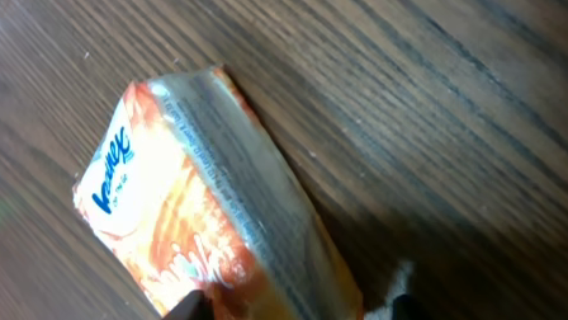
Q: For the spot at (102, 269) and the spot at (334, 274), which is farther from the camera? Answer in a sentence.
A: The spot at (102, 269) is deeper.
Q: Which has the lower depth value, the spot at (285, 163) or the spot at (507, 259)? Answer in a sentence.
A: The spot at (507, 259) is in front.
Q: Please tell me the depth of the spot at (493, 267) as seen from the camera. (in inches) Answer in a sentence.
A: Its depth is about 3.2 inches.
Q: The spot at (254, 66) or the spot at (435, 33), which one's closer? Tell me briefly.
A: The spot at (435, 33).
